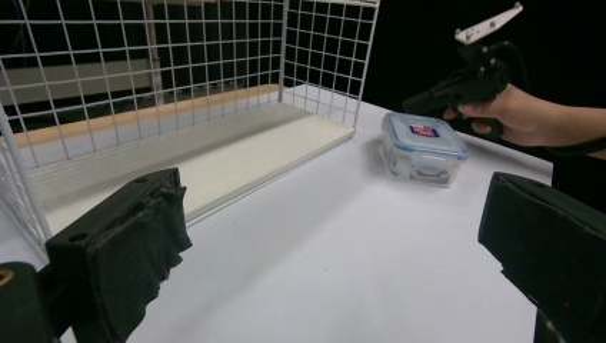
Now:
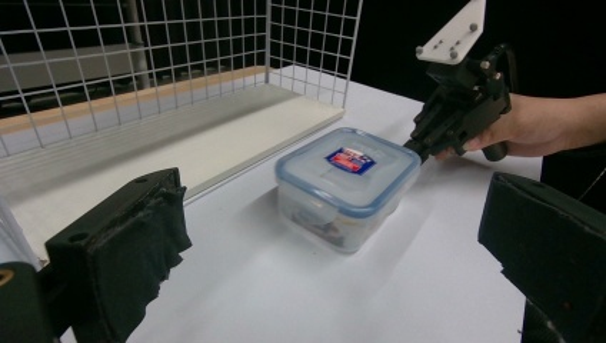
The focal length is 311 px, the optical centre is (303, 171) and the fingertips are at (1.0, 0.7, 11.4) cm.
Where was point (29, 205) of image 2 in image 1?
[56, 215]
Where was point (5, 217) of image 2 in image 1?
[39, 224]
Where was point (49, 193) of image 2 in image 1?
[74, 204]
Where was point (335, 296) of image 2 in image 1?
[343, 305]
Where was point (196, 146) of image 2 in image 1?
[212, 161]
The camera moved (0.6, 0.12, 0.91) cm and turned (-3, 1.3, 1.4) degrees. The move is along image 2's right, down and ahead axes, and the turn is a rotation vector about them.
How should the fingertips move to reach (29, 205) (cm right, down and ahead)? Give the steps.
Same point in image 1: (56, 215)
Lens distortion: small
With the camera's turn undone = (56, 215) rotated by (3, -1.3, -1.4) degrees = (47, 205)
Parallax in x = 47 - 29 = 18 px
Pixels from centre = 47 - 303 = -256 px
Depth = (focal length * move right - pixels from centre * move ahead) / parallax = (311 * 0.6 - (-256) * 0.91) / 18 = (186.6 - (-232.96)) / 18 = 419.56 / 18 = 23.3 cm
Right of the camera ≈ -20.7 cm
Down from the camera ≈ 2.5 cm
From the fingertips = (right, down, depth) - fingertips = (-20.7, 2.5, 23.3) - (1.0, 0.7, 11.4) = (-21.7, 1.8, 11.9) cm
If I closed now, would that point be between the fingertips? no
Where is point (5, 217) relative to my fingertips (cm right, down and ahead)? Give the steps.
Same point in image 1: (39, 224)
Lens distortion: small
With the camera's turn undone = (39, 224) rotated by (3, -1.3, -1.4) degrees = (30, 215)
Parallax in x = 30 - 5 = 25 px
Pixels from centre = 30 - 303 = -273 px
Depth = (focal length * move right - pixels from centre * move ahead) / parallax = (311 * 0.6 - (-273) * 0.91) / 25 = (186.6 - (-248.43)) / 25 = 435.03 / 25 = 17.4 cm
Right of the camera = (x - centre x) * depth / focal length = (5 - 303) * 17.4 / 311 = -16.7 cm
Down from the camera = (y - centre y) * depth / focal length = (217 - 171) * 17.4 / 311 = 2.6 cm
From the fingertips = (right, down, depth) - fingertips = (-16.7, 2.6, 17.4) - (1.0, 0.7, 11.4) = (-17.7, 1.9, 6.0) cm
If I closed now, would that point be between the fingertips? no
